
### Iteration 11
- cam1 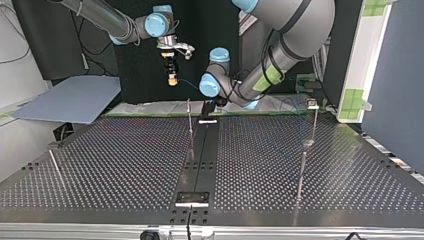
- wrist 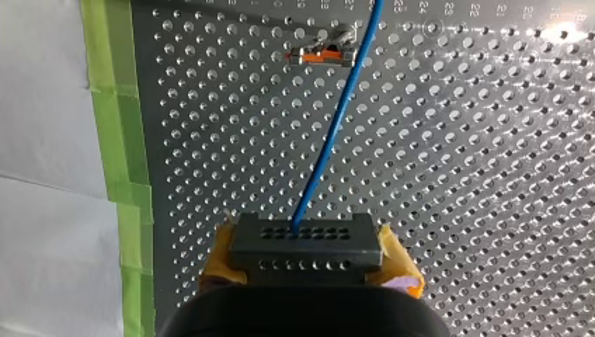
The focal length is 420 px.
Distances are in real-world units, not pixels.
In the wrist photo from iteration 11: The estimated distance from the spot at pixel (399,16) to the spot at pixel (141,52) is 9.2 inches.

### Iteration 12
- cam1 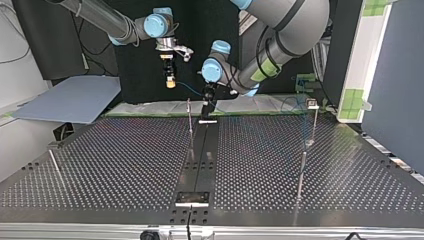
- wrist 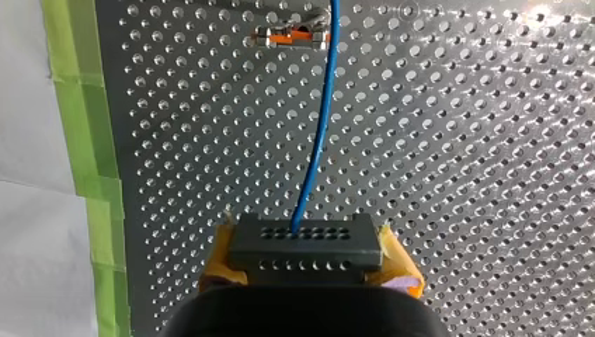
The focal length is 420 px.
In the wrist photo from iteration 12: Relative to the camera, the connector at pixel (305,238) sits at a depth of 4.8 inches.

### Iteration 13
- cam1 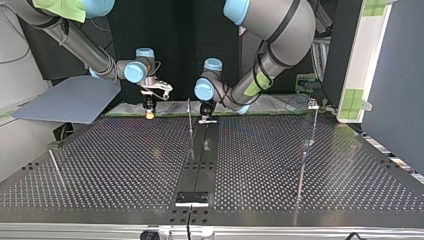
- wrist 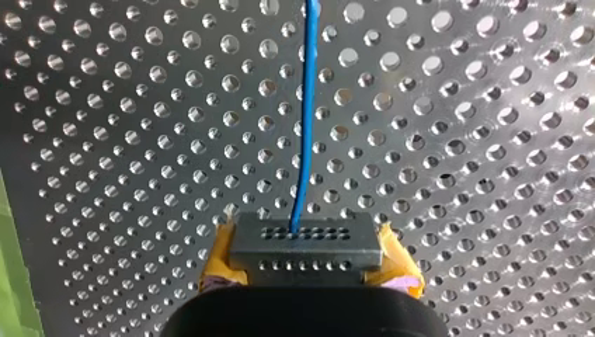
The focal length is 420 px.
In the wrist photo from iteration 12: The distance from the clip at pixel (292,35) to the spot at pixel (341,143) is 7.6 inches.
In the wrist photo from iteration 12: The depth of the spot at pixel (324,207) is 16.3 inches.
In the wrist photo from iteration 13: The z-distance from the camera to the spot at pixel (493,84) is 7.9 inches.
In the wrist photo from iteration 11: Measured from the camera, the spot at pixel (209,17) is 14.6 inches away.
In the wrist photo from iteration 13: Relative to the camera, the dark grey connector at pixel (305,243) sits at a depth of 4.6 inches.
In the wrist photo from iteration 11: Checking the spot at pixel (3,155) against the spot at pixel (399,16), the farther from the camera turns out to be the spot at pixel (3,155).
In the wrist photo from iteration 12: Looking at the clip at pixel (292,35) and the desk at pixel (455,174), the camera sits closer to the clip.
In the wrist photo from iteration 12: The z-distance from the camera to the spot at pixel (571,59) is 13.3 inches.
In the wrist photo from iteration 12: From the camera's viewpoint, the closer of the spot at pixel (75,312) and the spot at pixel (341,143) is the spot at pixel (341,143).
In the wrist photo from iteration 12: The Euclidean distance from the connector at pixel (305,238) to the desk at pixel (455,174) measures 11.8 inches.
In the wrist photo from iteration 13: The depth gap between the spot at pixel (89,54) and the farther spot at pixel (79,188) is 1.9 inches.
